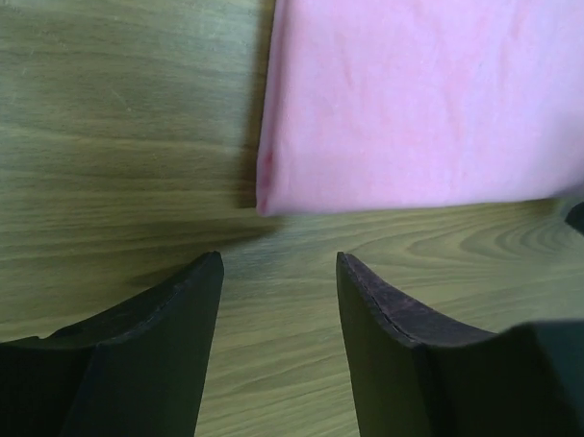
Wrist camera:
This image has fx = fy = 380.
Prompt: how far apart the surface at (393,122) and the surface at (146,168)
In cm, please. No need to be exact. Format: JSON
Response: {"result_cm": 10}

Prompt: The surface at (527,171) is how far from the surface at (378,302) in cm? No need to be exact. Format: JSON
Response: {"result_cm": 17}

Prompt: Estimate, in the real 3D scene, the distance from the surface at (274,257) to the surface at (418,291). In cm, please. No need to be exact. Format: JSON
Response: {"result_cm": 11}

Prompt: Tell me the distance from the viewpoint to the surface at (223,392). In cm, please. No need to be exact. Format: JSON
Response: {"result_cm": 19}

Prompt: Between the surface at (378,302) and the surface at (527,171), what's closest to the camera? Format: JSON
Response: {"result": "surface at (378,302)"}

